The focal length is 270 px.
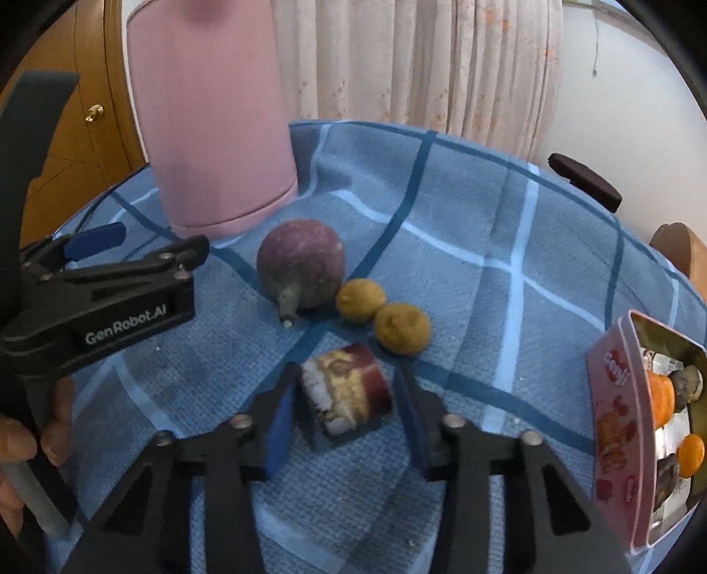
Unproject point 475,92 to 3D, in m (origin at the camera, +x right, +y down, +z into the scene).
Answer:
(0.682, -1.095, 0.971)

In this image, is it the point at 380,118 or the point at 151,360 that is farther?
the point at 380,118

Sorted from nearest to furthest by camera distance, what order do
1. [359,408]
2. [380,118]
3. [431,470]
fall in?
1. [431,470]
2. [359,408]
3. [380,118]

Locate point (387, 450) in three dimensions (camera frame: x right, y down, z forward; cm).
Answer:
(1.9, 6.6, 10.7)

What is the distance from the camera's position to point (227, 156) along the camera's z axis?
16.8cm

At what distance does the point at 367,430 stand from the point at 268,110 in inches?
8.96

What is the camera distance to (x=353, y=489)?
0.314 feet

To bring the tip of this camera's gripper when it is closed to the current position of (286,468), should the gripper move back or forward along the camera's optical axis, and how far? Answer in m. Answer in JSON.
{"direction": "back", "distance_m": 0.029}

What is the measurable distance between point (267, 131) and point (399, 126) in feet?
0.442

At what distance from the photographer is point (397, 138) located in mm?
221

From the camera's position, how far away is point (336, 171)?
0.233 meters

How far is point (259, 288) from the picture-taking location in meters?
0.166

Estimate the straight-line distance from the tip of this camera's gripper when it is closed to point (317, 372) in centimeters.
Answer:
3.5

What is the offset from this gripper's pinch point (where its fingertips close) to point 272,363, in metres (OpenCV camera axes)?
(-0.039, -0.005, 0.006)

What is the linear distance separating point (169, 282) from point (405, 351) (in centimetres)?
11.1

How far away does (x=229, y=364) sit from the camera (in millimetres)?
132

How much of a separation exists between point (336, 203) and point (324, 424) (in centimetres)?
17.2

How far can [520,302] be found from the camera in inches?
6.10

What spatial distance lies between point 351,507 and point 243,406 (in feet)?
0.226

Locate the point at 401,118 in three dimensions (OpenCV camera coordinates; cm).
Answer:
(24.9, -81.1, 97.9)

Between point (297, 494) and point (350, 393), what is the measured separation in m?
0.054

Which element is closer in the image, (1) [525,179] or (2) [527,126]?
(1) [525,179]

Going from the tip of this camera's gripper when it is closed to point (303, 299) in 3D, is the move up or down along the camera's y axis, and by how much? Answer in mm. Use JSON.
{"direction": "up", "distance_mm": 38}

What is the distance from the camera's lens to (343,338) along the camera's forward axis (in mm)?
148

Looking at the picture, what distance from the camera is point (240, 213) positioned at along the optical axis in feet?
0.667

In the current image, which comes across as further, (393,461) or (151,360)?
(151,360)

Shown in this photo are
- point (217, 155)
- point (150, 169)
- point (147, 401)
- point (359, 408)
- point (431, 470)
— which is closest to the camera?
point (431, 470)
